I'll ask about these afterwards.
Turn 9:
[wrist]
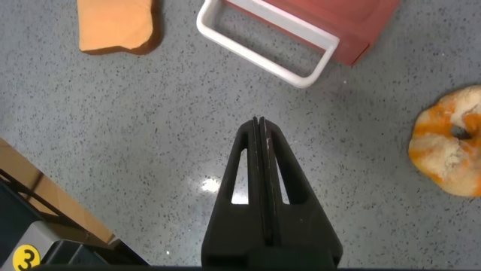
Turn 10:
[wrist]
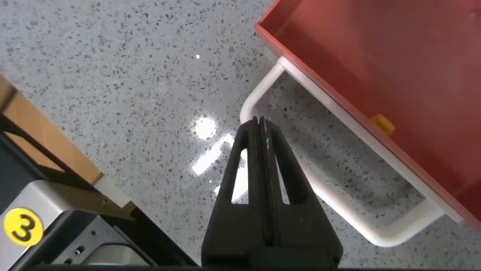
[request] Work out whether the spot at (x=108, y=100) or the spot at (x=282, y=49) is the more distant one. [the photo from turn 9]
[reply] the spot at (x=108, y=100)
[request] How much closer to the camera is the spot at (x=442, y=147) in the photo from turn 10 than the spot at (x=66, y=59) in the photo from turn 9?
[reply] 0.168m
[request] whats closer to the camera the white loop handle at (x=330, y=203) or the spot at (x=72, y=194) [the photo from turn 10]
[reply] the white loop handle at (x=330, y=203)
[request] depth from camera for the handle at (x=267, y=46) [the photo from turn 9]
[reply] 0.298m
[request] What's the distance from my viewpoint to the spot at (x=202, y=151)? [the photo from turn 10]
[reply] 0.220m
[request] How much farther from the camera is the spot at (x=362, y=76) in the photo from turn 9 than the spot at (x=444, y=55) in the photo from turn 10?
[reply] 0.100m
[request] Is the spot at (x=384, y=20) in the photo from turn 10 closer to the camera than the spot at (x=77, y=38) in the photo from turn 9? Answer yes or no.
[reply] yes
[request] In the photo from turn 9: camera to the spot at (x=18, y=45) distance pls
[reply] 0.373m
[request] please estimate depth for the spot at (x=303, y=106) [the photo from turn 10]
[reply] 0.198m
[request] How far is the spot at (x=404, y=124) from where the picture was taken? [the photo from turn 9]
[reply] 0.267m
